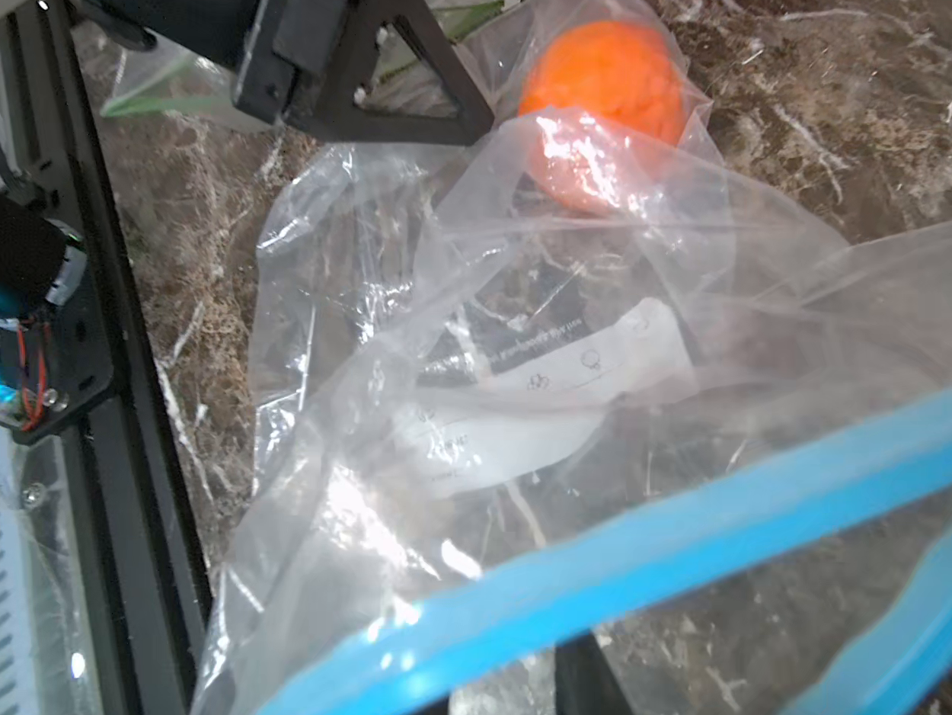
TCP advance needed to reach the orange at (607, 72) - 18.2 cm.
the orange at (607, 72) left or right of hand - Right.
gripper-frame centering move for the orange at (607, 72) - Right by 4.3 cm / up by 9.2 cm.
